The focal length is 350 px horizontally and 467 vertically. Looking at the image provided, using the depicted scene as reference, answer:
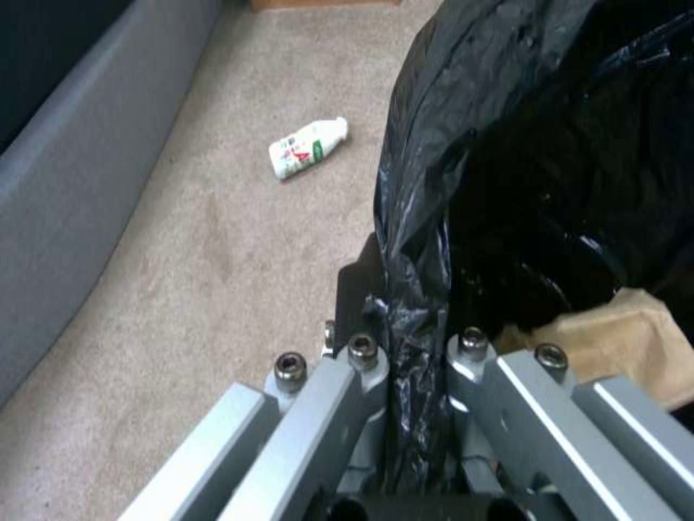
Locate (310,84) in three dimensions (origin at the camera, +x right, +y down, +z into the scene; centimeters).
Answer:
(-7.8, -29.9, 77.7)

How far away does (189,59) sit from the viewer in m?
0.818

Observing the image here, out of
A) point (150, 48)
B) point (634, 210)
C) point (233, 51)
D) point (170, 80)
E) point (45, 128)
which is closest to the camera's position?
point (634, 210)

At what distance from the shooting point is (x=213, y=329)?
0.535 metres

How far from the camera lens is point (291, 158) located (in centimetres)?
62.1

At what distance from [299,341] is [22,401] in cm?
43.2

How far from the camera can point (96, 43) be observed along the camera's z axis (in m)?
0.575

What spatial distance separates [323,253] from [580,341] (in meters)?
0.401

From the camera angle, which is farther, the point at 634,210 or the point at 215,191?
the point at 215,191

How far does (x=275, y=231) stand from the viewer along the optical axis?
1.977 ft

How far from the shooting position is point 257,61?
851 mm

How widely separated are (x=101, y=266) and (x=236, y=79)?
1.416 feet

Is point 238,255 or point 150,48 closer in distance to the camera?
point 238,255

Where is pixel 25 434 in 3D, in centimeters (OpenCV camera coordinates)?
(-46.4, 18.4, 50.7)

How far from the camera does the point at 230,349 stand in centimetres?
51.6

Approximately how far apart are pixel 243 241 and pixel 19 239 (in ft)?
0.984

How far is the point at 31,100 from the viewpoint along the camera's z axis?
0.499m

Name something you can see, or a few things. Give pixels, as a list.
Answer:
- bag (541, 144)
